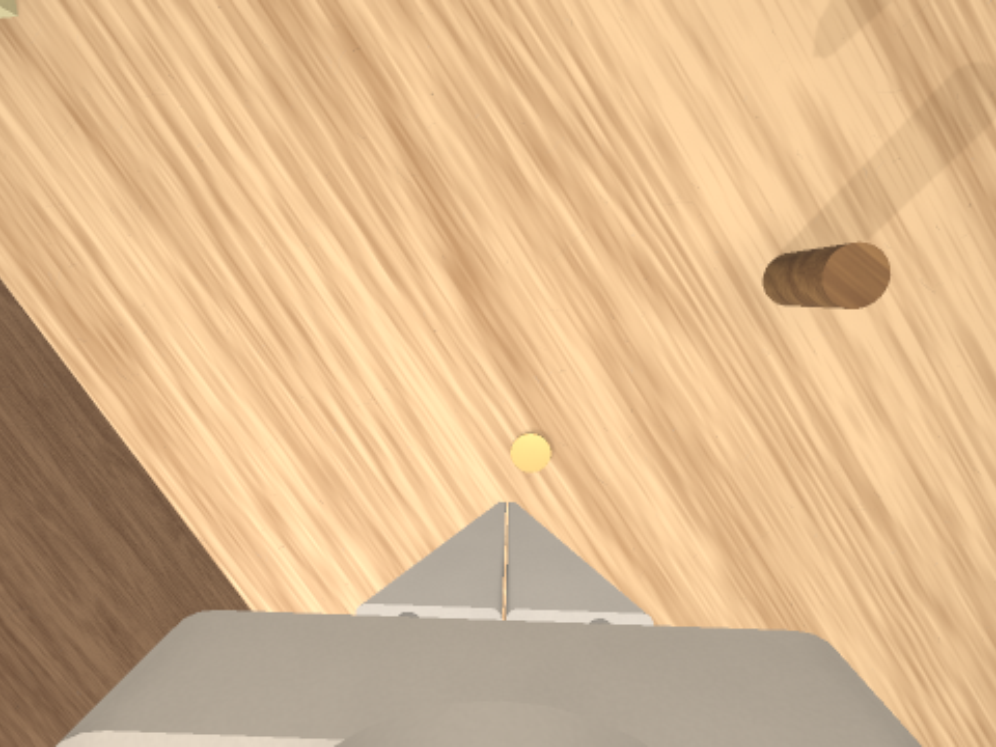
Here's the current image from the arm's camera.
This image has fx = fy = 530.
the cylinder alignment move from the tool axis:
right 130 millimeters, up 78 millimeters
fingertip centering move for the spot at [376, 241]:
left 70 millimeters, up 97 millimeters
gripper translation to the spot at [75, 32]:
left 221 millimeters, up 201 millimeters, forward 127 millimeters
